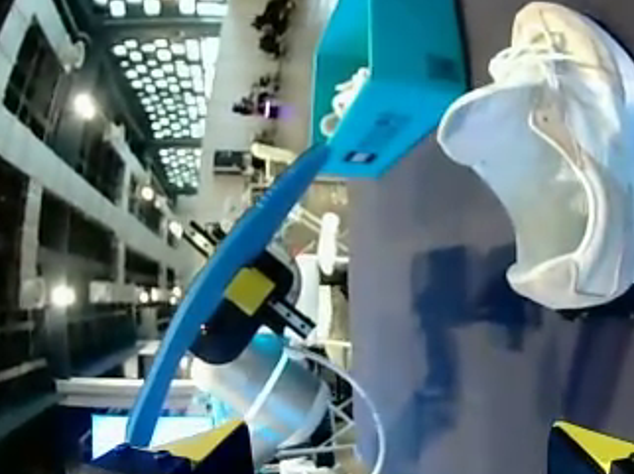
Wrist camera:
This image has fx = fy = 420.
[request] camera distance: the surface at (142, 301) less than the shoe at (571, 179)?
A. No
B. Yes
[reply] A.
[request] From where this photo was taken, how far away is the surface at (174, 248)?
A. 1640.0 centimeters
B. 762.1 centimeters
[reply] B.
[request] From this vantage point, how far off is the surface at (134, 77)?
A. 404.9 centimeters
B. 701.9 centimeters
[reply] B.
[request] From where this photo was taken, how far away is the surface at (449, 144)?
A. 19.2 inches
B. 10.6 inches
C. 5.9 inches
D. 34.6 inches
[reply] B.
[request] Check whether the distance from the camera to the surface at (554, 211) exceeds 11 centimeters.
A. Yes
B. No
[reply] A.
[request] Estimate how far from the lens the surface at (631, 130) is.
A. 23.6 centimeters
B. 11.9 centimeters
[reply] A.
